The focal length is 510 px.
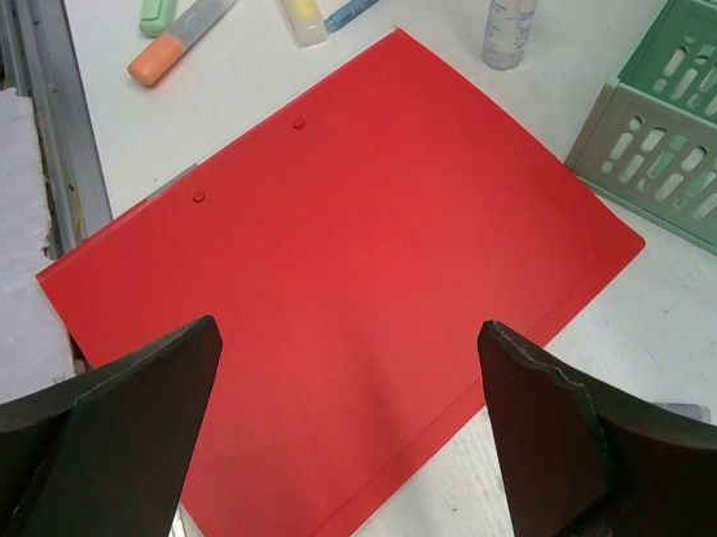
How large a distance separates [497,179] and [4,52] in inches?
16.98

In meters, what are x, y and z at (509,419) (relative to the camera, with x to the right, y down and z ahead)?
(0.036, 0.036, 0.119)

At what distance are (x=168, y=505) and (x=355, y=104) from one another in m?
0.31

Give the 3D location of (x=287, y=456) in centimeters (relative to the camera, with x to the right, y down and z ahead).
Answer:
(-3.9, 10.5, 28.2)

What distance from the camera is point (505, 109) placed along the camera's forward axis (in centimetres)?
37.5

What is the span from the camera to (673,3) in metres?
0.29

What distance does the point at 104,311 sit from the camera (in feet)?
1.04

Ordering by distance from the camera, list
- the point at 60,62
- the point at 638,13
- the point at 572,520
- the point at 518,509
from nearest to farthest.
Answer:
the point at 572,520
the point at 518,509
the point at 638,13
the point at 60,62

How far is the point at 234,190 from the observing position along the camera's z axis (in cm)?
34.5

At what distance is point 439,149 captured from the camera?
351 millimetres

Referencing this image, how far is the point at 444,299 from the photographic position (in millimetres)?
313

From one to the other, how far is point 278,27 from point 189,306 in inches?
9.98

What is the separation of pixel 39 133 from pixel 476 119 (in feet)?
1.12

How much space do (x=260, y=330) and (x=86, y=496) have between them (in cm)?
22.8

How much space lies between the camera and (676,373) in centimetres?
29.0

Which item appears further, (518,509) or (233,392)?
(233,392)

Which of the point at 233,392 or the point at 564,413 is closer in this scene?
the point at 564,413

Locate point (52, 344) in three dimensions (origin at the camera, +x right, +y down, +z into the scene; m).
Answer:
(-0.196, 0.049, 0.325)

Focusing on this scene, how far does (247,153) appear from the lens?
356mm

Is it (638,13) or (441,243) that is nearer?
(441,243)

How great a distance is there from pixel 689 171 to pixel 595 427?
0.27 m

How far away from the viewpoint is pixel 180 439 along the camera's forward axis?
0.400 feet

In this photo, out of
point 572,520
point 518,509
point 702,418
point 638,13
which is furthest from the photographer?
point 638,13
